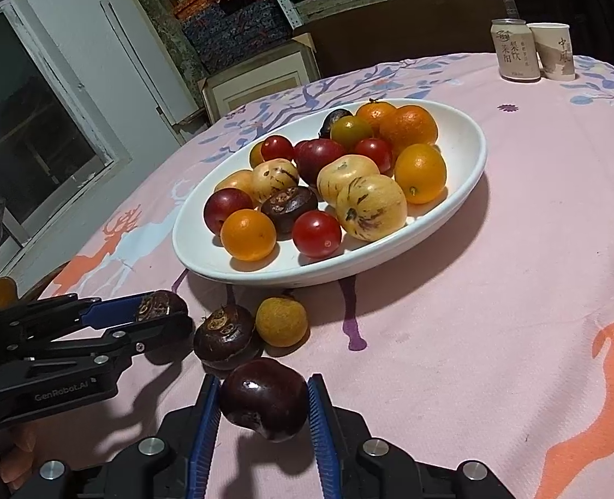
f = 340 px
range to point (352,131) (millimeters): 264
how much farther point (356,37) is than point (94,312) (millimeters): 997
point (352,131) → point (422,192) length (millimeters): 98
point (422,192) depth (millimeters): 195
